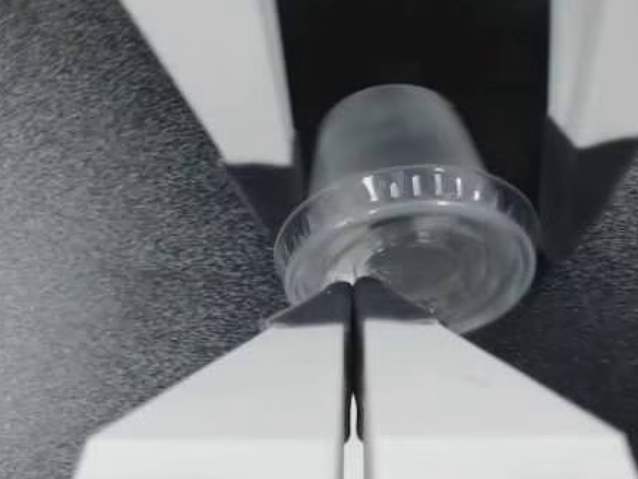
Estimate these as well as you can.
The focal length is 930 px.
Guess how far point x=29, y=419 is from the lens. 17.8cm
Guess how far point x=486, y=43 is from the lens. 18.9cm
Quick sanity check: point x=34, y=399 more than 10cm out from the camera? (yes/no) yes
